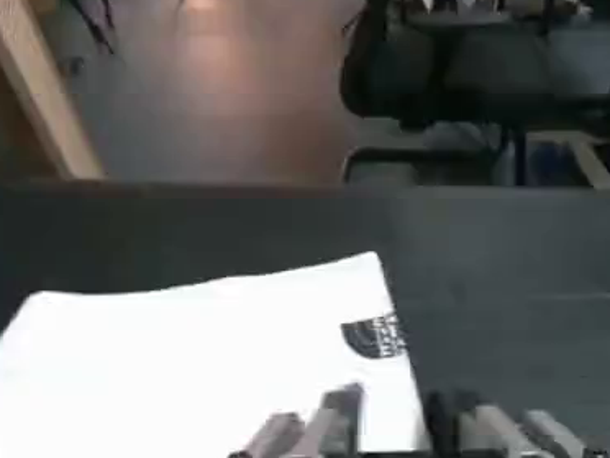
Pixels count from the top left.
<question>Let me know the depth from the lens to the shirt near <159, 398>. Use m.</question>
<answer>0.22 m</answer>
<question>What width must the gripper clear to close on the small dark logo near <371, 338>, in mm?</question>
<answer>24 mm</answer>
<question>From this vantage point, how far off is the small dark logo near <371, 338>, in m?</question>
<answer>0.24 m</answer>
